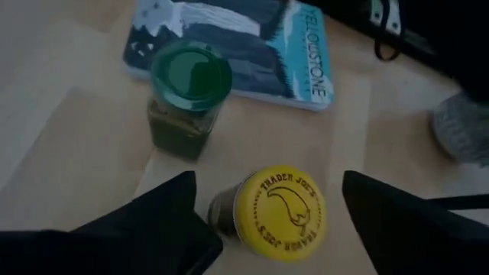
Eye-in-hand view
[request] Working right-to-left across the frame, which of the green-lidded jar at pixel 189,96 and the yellow-lidded jar at pixel 279,214 gets handled last, the green-lidded jar at pixel 189,96 or the yellow-lidded jar at pixel 279,214?
[reply] the green-lidded jar
[request] If a spotlight sweeping sideways lit the yellow-lidded jar at pixel 279,214 first and then the green-lidded jar at pixel 189,96, which way was it moving, left or right?
[reply] left
[request] If y increases upward from the bottom of the image, is the y of the green-lidded jar at pixel 189,96 minus the y of the yellow-lidded jar at pixel 279,214 negative or positive?
[reply] positive
